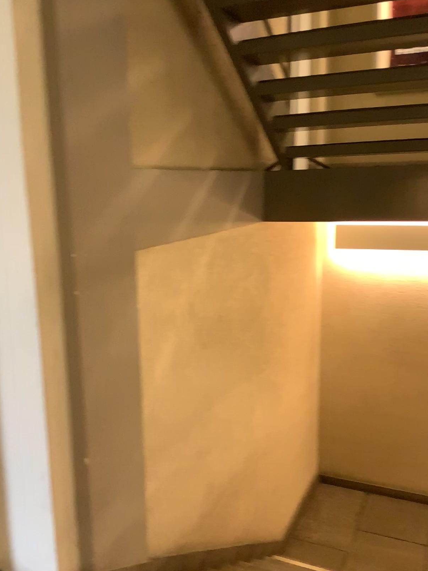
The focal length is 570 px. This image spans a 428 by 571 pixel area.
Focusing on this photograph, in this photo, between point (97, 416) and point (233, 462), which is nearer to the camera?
point (97, 416)

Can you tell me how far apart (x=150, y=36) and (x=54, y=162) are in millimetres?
1008

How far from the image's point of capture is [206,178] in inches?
131

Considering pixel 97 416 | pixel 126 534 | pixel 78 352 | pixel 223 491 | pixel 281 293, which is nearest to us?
pixel 78 352

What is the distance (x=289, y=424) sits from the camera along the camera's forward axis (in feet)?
16.2

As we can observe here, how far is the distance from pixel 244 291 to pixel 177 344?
932 millimetres

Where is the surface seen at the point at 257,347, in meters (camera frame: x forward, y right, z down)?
(4.22, 0.32, 0.46)

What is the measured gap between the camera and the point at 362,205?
3.84 m

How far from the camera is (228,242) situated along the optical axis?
12.5 ft

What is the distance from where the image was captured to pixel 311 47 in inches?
116

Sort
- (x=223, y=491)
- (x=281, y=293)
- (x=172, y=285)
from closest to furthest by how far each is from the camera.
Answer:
(x=172, y=285) → (x=223, y=491) → (x=281, y=293)

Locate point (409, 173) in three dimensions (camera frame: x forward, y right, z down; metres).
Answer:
(3.75, 1.27, -0.73)

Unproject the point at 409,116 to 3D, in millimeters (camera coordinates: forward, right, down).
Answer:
(3417, 1160, -996)

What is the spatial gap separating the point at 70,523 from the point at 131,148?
5.51ft

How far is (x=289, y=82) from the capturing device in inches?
128

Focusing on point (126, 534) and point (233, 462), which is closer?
point (126, 534)

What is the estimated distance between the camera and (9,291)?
2.17 metres

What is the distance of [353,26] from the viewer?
2.83 meters

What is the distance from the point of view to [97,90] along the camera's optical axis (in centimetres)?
231

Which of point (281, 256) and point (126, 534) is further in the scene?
point (281, 256)

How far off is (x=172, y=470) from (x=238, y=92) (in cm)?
225

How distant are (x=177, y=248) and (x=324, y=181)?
1.33m

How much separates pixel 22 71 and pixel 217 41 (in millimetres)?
1494
